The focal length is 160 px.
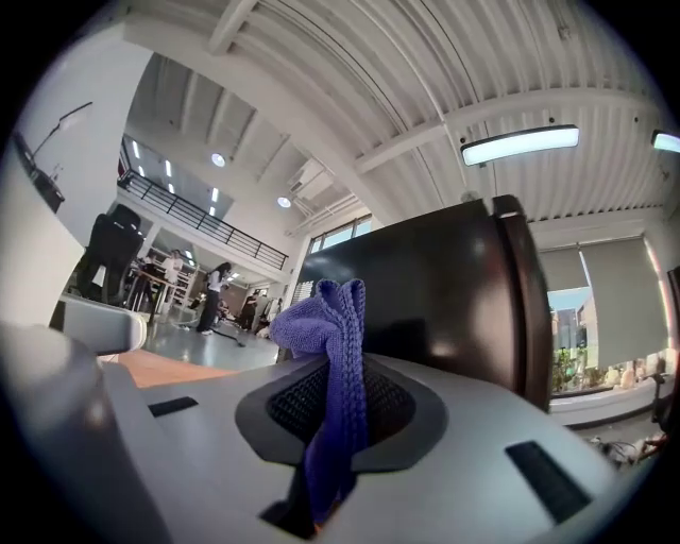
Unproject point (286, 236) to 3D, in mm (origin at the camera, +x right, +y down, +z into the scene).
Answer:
(-2808, -1800, 7313)

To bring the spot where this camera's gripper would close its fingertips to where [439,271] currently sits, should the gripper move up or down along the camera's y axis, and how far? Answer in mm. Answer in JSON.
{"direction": "up", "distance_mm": 56}

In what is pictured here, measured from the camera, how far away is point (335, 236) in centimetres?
613.0

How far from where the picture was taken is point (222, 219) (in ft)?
17.81

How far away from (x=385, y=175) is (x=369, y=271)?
6.878ft

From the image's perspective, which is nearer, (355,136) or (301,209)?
(355,136)

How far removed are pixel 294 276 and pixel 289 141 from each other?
5.05 m

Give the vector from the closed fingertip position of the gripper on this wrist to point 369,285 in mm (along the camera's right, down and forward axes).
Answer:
(37, -39, 96)

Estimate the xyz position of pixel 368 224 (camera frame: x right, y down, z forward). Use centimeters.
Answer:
(73.9, -160.4, 506.7)

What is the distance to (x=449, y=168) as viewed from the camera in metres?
1.49

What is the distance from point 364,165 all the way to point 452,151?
981mm

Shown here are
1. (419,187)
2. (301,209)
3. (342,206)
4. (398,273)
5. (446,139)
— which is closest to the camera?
(398,273)

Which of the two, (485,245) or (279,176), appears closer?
(485,245)

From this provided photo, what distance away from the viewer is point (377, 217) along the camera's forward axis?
220.1 cm

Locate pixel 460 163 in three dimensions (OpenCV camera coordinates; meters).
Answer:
(1.127, -1.088, 1.191)

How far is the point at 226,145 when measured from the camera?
437.5 centimetres

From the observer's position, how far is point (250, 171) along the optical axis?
5.63 metres

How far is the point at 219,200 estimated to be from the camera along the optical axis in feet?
17.58

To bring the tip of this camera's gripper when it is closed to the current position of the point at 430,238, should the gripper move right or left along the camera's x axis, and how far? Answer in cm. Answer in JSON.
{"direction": "right", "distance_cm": 10.3}

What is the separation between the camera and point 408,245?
0.608ft

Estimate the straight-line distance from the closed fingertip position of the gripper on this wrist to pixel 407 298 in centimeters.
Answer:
9.5

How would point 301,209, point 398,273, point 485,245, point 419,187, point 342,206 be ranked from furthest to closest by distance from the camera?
point 301,209
point 342,206
point 419,187
point 398,273
point 485,245

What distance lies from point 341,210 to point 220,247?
477.1 centimetres

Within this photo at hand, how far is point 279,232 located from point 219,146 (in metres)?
4.52

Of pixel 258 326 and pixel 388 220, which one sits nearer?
pixel 388 220

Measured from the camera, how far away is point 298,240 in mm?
7592

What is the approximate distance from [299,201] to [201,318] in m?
5.33
